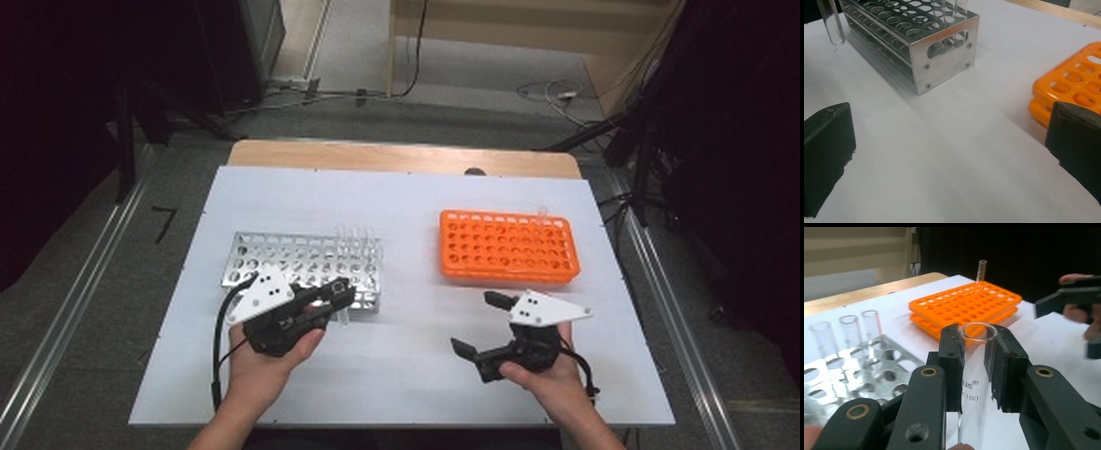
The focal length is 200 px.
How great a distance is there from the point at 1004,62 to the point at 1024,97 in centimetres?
7.5

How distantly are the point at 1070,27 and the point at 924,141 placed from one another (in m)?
0.34

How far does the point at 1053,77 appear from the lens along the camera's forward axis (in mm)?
208

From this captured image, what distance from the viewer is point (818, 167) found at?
2.39 inches

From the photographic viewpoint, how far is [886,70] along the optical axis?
0.976ft

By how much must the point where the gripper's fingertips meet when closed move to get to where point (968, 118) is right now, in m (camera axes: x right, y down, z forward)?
(0.019, 0.002, 0.123)

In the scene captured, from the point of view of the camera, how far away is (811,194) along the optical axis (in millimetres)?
57

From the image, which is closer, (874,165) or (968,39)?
(874,165)

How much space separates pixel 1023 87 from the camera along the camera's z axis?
0.27 metres

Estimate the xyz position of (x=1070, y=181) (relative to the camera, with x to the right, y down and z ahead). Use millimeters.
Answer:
(105, 62, 188)

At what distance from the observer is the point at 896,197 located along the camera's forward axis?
0.17 m

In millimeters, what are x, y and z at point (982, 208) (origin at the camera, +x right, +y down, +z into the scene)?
(25, 81, 171)

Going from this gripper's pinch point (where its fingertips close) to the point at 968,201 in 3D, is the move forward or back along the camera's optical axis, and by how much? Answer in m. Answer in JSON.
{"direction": "forward", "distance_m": 0.062}

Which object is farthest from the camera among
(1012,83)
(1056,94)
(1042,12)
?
(1042,12)

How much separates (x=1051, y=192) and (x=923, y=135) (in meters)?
0.13

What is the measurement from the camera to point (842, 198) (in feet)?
0.57

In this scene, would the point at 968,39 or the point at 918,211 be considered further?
the point at 968,39

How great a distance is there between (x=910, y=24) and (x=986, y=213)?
21.4 centimetres

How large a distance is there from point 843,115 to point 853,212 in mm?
132

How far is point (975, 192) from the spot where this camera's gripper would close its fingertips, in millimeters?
96

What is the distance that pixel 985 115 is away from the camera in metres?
0.24

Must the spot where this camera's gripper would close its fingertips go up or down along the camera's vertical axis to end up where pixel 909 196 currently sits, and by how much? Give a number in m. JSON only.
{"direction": "down", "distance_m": 0.069}

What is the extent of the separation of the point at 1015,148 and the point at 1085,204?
70 millimetres

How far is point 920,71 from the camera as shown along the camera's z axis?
0.781 ft

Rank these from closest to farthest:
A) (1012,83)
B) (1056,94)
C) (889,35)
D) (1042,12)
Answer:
(1056,94) → (889,35) → (1012,83) → (1042,12)

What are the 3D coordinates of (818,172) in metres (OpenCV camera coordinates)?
(-0.043, 0.019, 0.061)

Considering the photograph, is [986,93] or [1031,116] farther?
[986,93]
